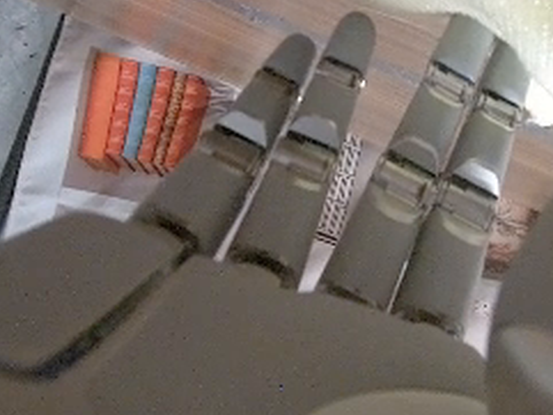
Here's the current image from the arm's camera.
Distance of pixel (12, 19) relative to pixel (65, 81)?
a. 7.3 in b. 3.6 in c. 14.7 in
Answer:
b
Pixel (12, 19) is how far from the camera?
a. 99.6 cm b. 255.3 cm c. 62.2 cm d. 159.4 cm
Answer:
c
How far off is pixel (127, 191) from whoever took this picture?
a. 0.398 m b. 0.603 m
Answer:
b
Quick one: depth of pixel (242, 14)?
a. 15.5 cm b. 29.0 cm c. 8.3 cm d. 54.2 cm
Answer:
b
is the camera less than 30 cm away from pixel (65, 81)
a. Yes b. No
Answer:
b
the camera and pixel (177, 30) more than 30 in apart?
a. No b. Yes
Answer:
a
